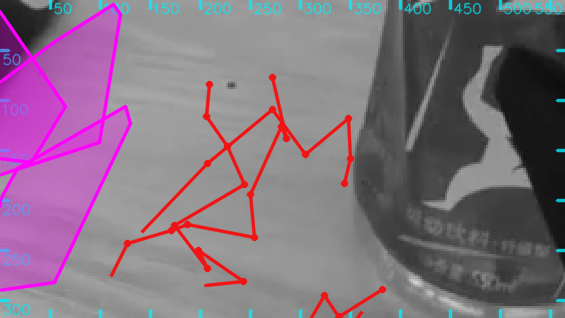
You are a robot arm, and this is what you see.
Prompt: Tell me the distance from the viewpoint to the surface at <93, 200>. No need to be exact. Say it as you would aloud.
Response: Two hundred twenty-seven millimetres.

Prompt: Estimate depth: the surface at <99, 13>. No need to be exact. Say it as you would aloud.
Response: Two hundred ninety-one millimetres.

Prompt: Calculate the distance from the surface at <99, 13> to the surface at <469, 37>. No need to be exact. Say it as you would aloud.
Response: Two hundred millimetres.

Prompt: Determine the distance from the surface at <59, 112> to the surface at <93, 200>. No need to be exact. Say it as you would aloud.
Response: Forty-six millimetres.

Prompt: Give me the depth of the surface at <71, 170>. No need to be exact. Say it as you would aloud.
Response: Two hundred thirty-five millimetres.

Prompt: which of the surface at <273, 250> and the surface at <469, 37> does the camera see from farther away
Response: The surface at <273, 250>.

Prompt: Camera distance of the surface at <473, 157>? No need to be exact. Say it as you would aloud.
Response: One hundred forty-nine millimetres.

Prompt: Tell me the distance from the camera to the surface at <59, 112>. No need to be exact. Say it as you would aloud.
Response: Two hundred fifty-four millimetres.

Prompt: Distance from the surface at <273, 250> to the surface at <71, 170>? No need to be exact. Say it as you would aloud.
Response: Seventy-five millimetres.

